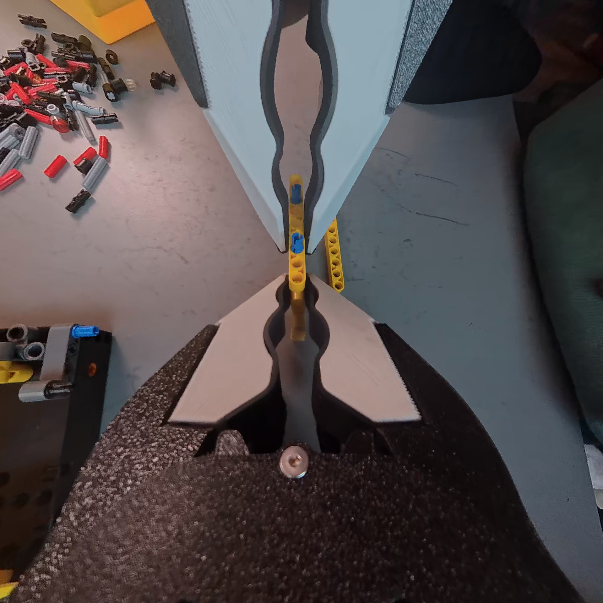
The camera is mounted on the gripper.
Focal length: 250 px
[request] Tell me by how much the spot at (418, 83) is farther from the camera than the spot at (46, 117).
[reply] 5.0 centimeters
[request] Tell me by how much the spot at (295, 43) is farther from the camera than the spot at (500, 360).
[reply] 5.9 centimeters
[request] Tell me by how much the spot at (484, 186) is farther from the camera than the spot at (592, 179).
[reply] 5.2 centimeters
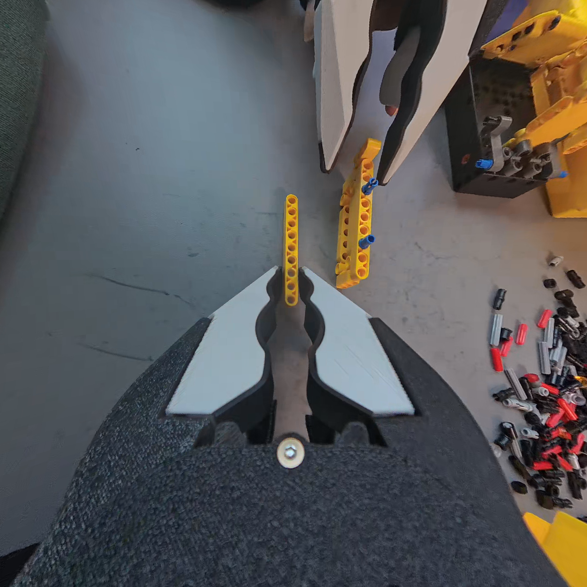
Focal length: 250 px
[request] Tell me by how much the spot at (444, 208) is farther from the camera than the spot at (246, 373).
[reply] 11.6 centimeters
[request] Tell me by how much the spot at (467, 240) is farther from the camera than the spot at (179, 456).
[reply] 13.8 centimeters
